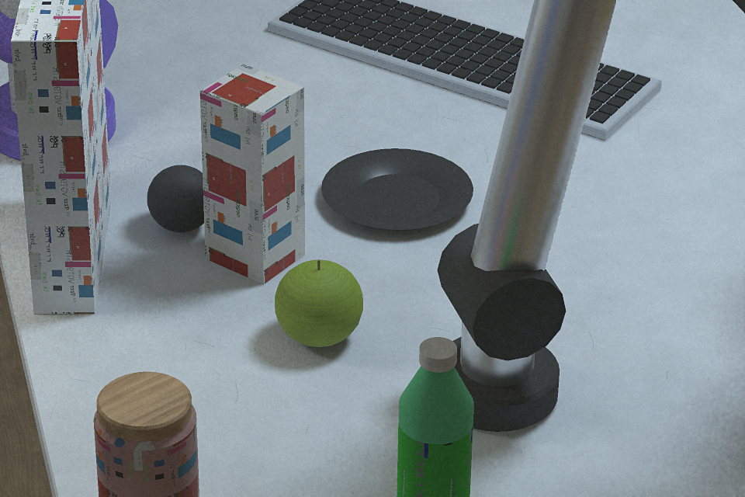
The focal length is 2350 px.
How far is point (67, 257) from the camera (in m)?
2.181
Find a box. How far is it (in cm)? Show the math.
Position in the image: (253, 172)
Edges: (251, 67), (254, 279)
Size in pixels = sqrt((254 - 251)**2 + (279 - 67)**2) = 212 px
Actual size ~ 20.6 cm
Distance from the camera = focal length * actual size / size in pixels = 2350 * 20.6 / 212 = 228.3 cm
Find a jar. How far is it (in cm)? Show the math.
Position in the image: (146, 438)
Edges: (95, 437), (196, 433)
Size in pixels = sqrt((196 - 95)**2 + (437 - 433)**2) = 101 px
Actual size ~ 8.0 cm
Distance from the camera = focal length * actual size / size in pixels = 2350 * 8.0 / 101 = 186.1 cm
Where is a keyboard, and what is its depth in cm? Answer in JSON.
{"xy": [448, 53], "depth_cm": 261.3}
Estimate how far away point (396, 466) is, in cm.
203.5
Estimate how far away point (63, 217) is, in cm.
215.6
